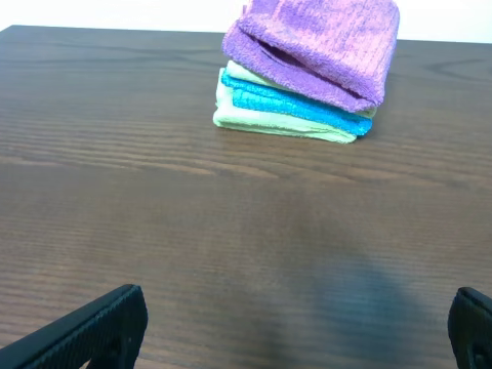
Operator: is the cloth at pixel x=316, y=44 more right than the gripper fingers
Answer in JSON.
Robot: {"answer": true}
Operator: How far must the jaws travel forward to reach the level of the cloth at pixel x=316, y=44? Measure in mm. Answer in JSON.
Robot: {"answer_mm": 261}
